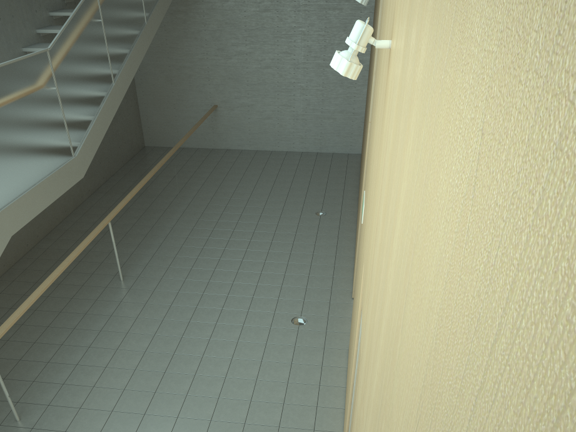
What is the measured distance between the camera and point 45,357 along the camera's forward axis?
5.52m

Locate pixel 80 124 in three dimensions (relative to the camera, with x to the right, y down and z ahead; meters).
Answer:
(-2.30, -0.96, 6.46)

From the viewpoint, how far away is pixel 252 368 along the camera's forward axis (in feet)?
17.6

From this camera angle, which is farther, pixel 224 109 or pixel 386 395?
pixel 224 109

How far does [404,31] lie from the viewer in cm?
152

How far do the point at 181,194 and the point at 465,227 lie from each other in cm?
975

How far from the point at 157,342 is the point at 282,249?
8.89 feet

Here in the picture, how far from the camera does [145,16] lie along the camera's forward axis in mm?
8521

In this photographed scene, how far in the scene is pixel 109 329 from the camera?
6032 millimetres

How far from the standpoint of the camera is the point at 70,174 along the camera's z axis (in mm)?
6126

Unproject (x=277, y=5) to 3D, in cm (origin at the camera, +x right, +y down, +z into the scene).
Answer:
(-20, -363, 1132)

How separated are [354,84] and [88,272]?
667 cm

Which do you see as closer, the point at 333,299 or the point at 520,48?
the point at 520,48

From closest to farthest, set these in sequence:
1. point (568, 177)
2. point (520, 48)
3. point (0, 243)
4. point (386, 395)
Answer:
point (568, 177) < point (520, 48) < point (386, 395) < point (0, 243)

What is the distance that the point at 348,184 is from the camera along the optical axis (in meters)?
10.4

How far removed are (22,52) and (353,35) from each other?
7.23m

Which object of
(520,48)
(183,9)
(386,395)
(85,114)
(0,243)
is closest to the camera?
(520,48)

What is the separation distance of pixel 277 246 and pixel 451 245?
756 cm

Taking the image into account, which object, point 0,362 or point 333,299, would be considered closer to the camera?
point 0,362

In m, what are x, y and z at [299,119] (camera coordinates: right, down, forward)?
(0.24, -1.85, 11.99)

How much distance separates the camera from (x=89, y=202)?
31.5 feet

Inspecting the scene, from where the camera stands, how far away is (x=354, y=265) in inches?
291

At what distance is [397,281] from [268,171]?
10.2 meters
